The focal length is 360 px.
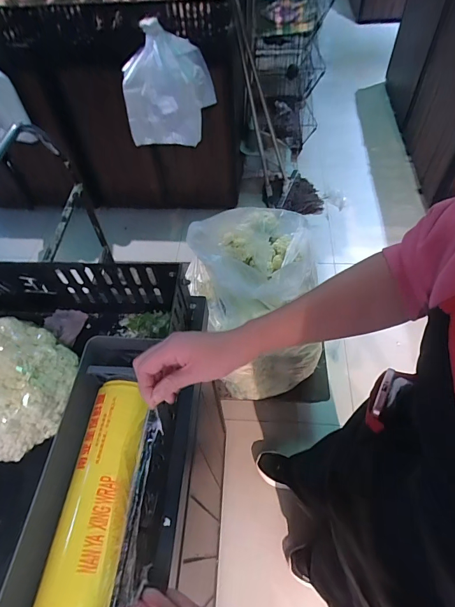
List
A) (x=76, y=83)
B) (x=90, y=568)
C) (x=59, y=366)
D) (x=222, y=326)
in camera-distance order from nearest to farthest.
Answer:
(x=90, y=568), (x=59, y=366), (x=222, y=326), (x=76, y=83)

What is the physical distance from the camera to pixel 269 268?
1.256 m

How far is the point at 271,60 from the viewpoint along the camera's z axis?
187.3cm

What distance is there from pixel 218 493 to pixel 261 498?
0.176 meters

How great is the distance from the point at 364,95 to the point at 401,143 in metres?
0.368

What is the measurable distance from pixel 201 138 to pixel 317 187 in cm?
69.1

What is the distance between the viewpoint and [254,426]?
4.322 ft

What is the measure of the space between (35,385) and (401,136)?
2221 millimetres

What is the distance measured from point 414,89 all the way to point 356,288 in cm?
208.1

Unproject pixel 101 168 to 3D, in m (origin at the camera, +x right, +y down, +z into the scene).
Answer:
(-0.630, -0.674, 1.799)

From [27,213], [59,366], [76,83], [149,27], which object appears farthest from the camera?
[27,213]

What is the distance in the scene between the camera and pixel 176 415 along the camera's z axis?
52.8cm

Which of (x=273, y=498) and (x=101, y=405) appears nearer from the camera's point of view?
(x=101, y=405)

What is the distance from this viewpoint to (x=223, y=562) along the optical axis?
1096 millimetres

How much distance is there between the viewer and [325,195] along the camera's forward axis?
1.898 m

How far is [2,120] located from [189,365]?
71.62 inches

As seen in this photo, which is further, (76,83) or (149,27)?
(76,83)

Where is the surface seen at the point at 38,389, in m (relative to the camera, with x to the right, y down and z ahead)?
(-0.257, 0.117, 0.490)

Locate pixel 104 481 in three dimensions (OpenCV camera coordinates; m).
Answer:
(-0.145, 0.211, 0.426)

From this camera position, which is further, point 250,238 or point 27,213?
point 27,213

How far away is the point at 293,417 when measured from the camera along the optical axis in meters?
1.313

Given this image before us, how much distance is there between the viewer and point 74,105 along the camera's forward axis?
156.0cm

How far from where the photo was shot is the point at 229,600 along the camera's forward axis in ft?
3.412
